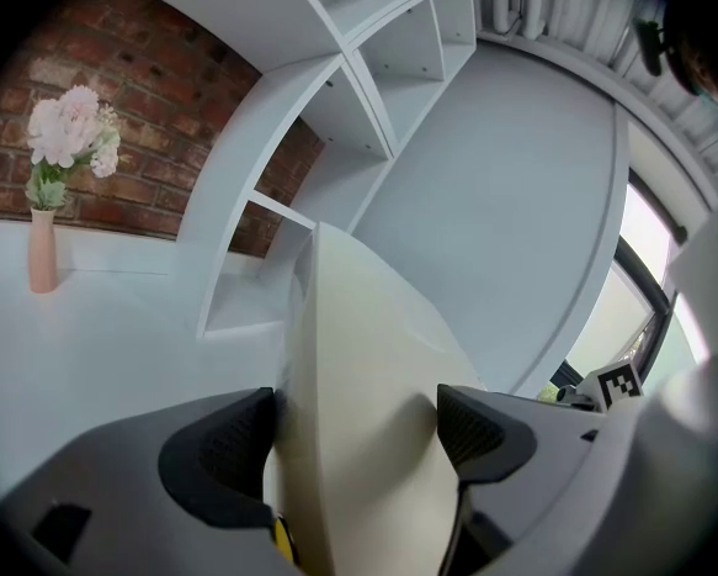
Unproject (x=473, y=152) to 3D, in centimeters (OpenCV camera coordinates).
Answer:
(47.6, -56.8, 60.8)

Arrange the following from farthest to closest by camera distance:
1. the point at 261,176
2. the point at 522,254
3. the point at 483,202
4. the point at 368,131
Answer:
1. the point at 483,202
2. the point at 522,254
3. the point at 261,176
4. the point at 368,131

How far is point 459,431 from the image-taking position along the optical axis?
2.74 inches

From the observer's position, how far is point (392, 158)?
40.9 cm

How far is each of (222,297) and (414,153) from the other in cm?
90.2

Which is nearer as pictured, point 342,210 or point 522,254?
point 342,210

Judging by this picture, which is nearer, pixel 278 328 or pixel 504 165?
pixel 278 328

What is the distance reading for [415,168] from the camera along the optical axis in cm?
70.9

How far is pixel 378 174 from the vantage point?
1.364 feet

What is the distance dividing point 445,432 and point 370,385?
0.053 m

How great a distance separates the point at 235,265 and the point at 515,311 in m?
0.933

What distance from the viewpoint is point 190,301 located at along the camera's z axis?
9.76 inches

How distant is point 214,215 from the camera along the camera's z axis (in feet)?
0.742

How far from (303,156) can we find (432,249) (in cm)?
57.1

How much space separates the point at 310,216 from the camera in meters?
0.487

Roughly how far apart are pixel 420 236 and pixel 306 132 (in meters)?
0.548

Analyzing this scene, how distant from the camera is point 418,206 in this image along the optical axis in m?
0.704

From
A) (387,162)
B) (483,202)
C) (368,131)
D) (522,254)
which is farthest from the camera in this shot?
(483,202)

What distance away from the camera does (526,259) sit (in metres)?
0.538

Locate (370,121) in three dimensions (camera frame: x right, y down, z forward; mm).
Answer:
(22, -323, 292)

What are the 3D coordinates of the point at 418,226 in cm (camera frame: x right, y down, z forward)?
(23.4, -24.6, 70.3)

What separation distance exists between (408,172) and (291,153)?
0.486 meters

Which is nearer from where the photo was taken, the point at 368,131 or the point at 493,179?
the point at 368,131
